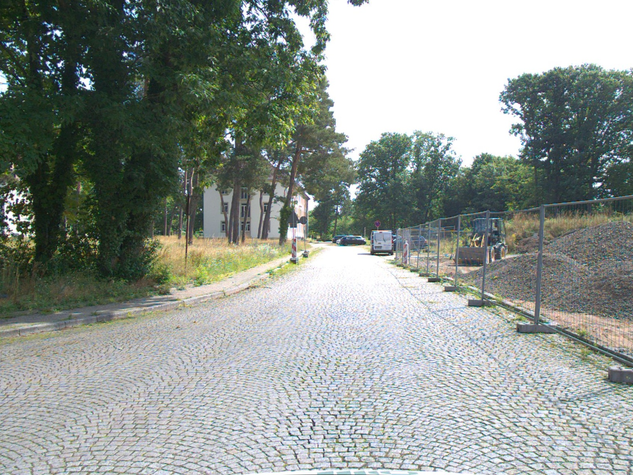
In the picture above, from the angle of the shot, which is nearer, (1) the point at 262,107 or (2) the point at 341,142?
(1) the point at 262,107

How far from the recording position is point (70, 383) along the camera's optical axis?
6652 millimetres

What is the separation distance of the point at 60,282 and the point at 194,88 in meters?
5.42

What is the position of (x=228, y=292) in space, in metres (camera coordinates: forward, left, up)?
(17.97, 2.47, -1.46)

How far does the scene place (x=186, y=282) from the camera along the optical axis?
62.4 ft

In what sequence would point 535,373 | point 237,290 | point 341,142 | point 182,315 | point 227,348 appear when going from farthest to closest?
point 341,142 > point 237,290 > point 182,315 > point 227,348 > point 535,373

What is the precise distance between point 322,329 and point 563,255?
456 inches

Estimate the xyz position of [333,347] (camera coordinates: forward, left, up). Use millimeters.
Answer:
(8583, -234, -1410)

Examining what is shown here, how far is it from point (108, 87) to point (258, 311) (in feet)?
22.1

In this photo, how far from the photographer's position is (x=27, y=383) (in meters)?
6.65

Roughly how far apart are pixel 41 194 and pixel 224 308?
281 inches

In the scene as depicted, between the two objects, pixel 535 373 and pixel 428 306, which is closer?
pixel 535 373

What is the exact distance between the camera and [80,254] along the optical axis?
17516 millimetres

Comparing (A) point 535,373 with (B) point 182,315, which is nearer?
(A) point 535,373

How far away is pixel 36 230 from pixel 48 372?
12.0 metres

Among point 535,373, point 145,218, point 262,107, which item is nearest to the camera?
point 535,373

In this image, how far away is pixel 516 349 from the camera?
8.47 meters

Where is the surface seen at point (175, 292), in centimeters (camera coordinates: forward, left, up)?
(1723, 379, -140)

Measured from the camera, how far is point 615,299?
15.1 metres

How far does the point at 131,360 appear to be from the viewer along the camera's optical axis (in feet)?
25.9

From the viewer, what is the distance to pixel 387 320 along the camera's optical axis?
11280 mm

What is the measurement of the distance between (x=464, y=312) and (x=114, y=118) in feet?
27.4

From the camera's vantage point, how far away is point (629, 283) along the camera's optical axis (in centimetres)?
1524
